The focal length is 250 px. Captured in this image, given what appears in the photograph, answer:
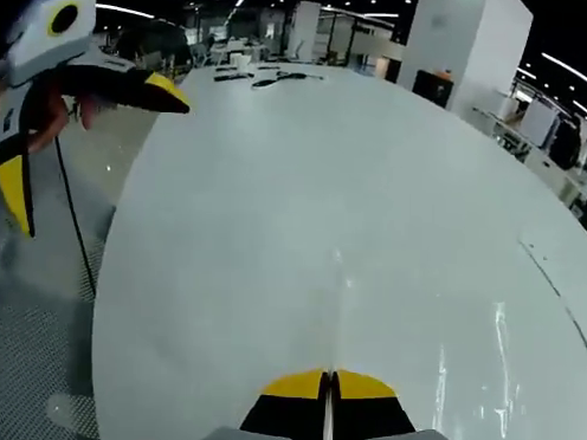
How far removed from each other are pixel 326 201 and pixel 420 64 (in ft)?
9.072

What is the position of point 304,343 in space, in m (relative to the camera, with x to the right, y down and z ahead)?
(0.007, 0.092, 0.171)

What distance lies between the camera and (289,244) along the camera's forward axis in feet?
0.806

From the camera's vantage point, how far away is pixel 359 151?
16.70 inches

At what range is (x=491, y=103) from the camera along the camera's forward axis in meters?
1.612

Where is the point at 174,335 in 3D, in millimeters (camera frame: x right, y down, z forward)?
(-97, 86, 165)

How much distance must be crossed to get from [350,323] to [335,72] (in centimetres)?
143.8

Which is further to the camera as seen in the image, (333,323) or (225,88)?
(225,88)

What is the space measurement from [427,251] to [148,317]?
0.293 m

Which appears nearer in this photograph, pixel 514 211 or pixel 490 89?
pixel 514 211

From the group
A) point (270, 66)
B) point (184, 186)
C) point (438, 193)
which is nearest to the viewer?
point (184, 186)

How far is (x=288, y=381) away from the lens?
0.282 ft

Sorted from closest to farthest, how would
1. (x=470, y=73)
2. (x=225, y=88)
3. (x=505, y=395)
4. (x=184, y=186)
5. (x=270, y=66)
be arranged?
(x=505, y=395) → (x=184, y=186) → (x=225, y=88) → (x=270, y=66) → (x=470, y=73)

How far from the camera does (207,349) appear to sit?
0.528 ft

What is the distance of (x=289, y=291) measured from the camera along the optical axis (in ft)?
0.674

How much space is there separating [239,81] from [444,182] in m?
0.806

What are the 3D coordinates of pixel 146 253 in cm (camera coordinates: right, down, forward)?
(-15.1, 2.9, 22.1)

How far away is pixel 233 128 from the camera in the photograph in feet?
1.499

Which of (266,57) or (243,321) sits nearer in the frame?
(243,321)

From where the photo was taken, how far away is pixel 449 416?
120mm

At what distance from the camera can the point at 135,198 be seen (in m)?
0.284

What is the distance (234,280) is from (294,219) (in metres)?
0.099

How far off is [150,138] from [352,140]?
0.398m
